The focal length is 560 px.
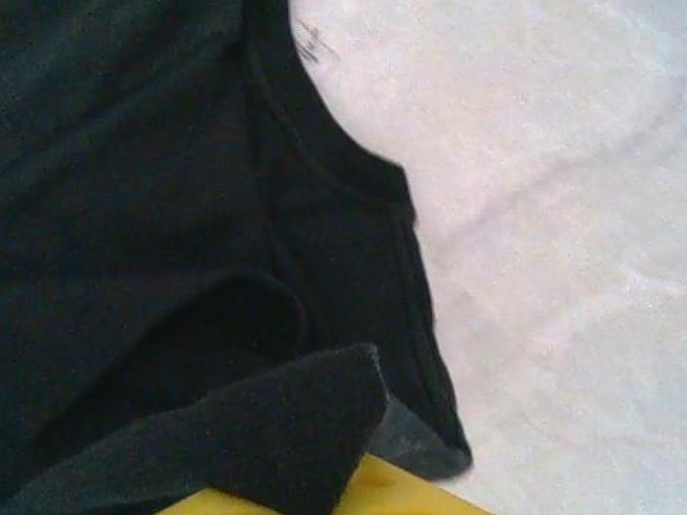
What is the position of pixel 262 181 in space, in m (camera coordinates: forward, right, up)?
(0.273, -0.040, 0.037)

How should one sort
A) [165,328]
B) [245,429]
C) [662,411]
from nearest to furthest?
[245,429]
[165,328]
[662,411]

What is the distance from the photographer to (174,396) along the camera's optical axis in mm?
244

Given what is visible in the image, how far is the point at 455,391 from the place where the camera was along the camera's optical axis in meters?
0.271

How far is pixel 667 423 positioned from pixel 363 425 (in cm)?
26.7

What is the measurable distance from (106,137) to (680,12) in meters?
0.314

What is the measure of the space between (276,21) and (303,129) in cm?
6.1

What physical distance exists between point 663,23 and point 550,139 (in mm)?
96

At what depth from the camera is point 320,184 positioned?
0.277m

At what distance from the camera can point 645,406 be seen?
28.0cm

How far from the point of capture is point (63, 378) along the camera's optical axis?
0.235m

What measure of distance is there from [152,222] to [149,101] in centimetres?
6.1

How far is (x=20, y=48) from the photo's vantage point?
10.71 inches

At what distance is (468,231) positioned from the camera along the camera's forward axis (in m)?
0.285

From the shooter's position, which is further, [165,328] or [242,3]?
[242,3]

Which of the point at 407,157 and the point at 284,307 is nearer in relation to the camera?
the point at 284,307

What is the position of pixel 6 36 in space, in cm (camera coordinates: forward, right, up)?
(27.2, -17.0, 11.2)

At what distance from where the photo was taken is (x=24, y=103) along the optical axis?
0.266 metres

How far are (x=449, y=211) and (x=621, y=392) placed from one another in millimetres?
123

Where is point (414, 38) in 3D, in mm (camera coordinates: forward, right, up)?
(299, 37, 115)

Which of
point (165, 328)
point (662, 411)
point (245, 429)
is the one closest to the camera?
point (245, 429)

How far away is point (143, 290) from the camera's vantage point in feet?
0.814
